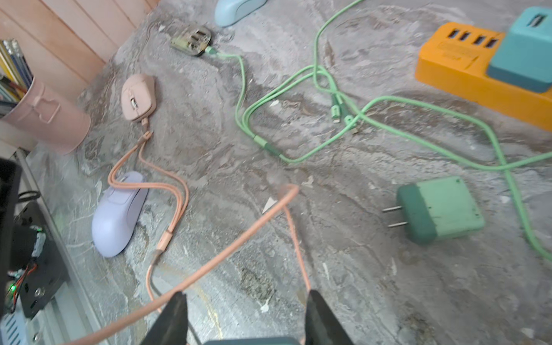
How far into the scene is the pencil cup located at <48, 119>, counting from the camera, in m? Answer in JSON. Answer: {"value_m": 0.408}
How far into the scene is the lilac mouse located at <119, 211>, counting from the camera, in m? Answer in JSON. Answer: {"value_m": 0.315}
How far into the scene is pixel <233, 89>, counting from the camera, in m? Answer in JSON. Answer: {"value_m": 0.385}
How far into the scene is pixel <67, 223>, counting from the camera, in m? Answer in JSON. Answer: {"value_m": 0.386}
How far into the scene is pixel <497, 132>, counting from the camera, in m? Answer in JSON. Answer: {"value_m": 0.250}
How far into the scene is pixel <398, 62>, counting from the camera, in m? Answer in JSON. Answer: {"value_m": 0.311}
Taking 0.25 meters as the threshold, is pixel <92, 42> beyond it from the camera? Answer in JSON. Answer: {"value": true}
Work out whether pixel <105, 73> or pixel <149, 186> is the more distant one. Answer in JSON. Answer: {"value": "pixel <105, 73>"}
